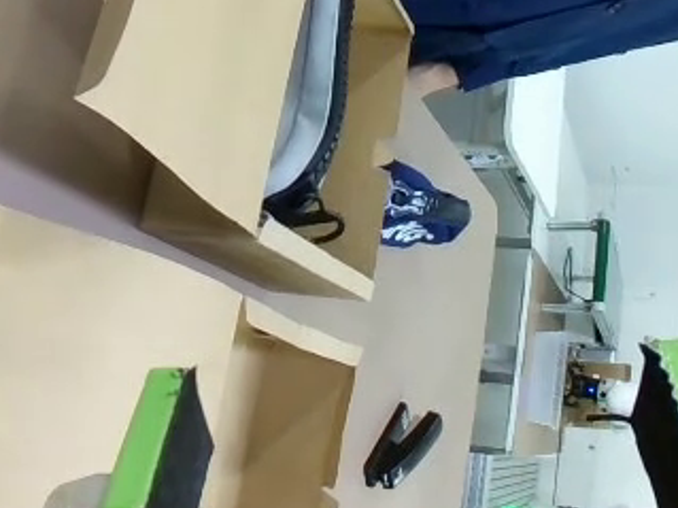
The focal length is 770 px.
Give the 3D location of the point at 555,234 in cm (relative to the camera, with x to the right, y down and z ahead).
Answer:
(70.2, -5.6, 243.9)

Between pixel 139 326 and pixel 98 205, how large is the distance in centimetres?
11.1

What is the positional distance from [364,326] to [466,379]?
43.0 cm

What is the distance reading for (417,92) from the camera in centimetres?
88.6

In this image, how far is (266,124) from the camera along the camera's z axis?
1.400 feet

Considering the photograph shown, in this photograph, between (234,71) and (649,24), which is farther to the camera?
(649,24)

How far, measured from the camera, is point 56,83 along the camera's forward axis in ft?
1.274

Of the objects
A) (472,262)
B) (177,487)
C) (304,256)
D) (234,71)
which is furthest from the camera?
(472,262)

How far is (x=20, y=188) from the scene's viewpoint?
37.3 centimetres

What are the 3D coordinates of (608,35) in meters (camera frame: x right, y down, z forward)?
(0.279, -0.223, 0.740)

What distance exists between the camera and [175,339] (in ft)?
1.210

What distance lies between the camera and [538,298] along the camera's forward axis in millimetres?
2278

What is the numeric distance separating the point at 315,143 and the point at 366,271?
0.150m

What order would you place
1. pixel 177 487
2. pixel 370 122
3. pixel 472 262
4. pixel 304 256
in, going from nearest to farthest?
pixel 177 487 → pixel 304 256 → pixel 370 122 → pixel 472 262

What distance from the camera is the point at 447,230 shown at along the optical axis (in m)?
0.860

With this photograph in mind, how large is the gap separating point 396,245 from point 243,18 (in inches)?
18.42

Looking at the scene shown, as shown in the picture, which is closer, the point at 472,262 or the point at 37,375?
the point at 37,375

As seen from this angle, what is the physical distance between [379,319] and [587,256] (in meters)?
1.945

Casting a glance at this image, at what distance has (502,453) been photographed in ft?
6.925

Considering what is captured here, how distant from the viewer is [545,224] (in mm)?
2293

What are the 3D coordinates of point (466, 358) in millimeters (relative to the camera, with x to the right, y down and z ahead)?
(191, 159, 1151)

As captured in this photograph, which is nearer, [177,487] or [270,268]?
[177,487]

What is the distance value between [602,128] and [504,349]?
1.426m
